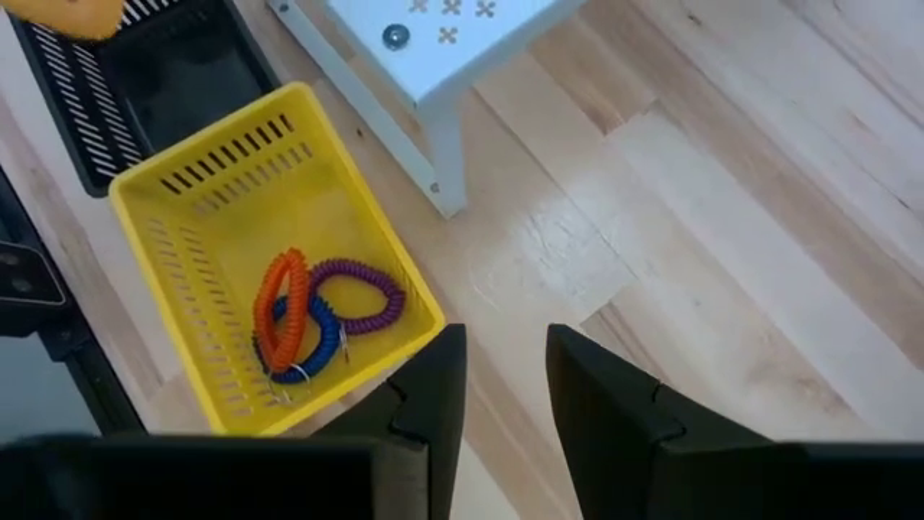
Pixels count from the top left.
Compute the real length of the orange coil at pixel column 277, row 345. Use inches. 2.4 in
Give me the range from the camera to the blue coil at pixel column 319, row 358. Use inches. 9.9 in
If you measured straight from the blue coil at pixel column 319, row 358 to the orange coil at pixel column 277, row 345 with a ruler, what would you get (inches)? 1.1 in
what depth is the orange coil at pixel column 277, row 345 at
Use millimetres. 259 mm
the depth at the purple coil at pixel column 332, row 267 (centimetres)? 27.2 cm
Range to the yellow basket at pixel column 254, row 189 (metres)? 0.287 m
